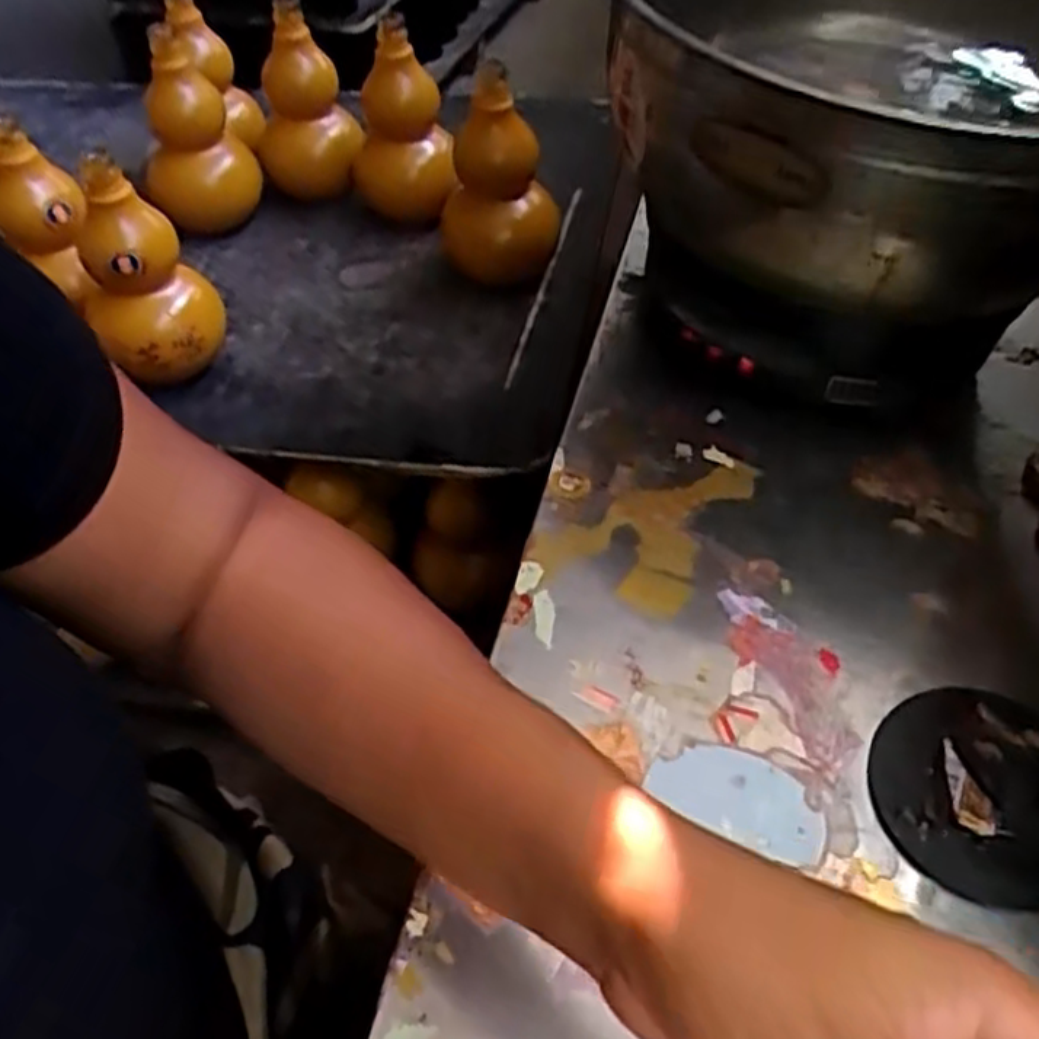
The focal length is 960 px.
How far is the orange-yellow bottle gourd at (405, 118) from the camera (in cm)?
81.8
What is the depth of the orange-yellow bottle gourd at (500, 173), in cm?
78.9
